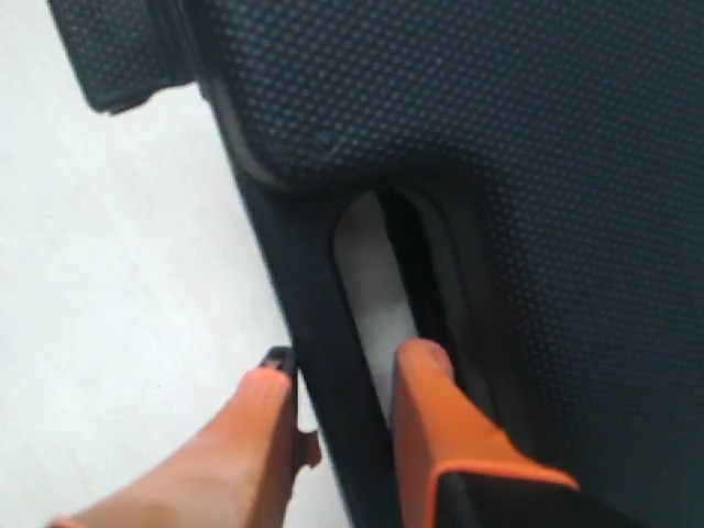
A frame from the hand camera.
Depth of the case at (528, 144) from the viewer? Roughly is fine. Tell me briefly. About 11 cm.
Give me the range from the camera to the spot at pixel (479, 143). Roughly is fine. Tell me briefly. Around 10 cm.
How far away from the viewer does the spot at pixel (30, 171) sit? Roughly is fine. Tell me briefly. Maybe 19 cm.
Identify whichever of the spot at pixel (364, 385) and the spot at pixel (163, 161) lies farther from the camera. Answer in a sentence. My answer is the spot at pixel (163, 161).
In this picture, how far from the camera is the spot at pixel (574, 213)? Roughly is fine. Tell me briefly. About 11 cm from the camera.
